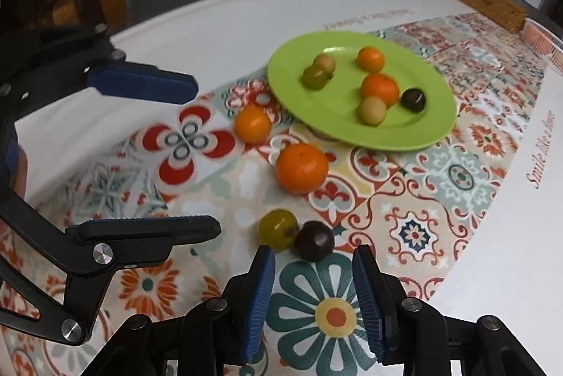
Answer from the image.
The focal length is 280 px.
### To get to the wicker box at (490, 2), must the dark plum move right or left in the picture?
right

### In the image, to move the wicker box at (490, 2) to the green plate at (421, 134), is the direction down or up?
down

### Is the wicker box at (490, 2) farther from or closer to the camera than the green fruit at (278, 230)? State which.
farther

